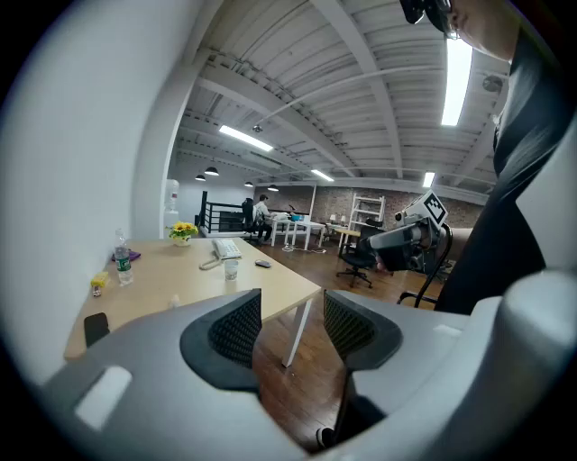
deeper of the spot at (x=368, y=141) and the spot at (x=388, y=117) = spot at (x=368, y=141)
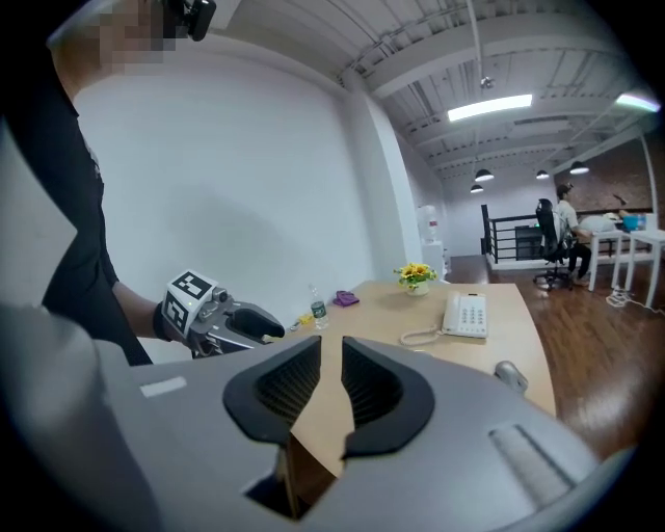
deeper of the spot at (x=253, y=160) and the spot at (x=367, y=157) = spot at (x=367, y=157)
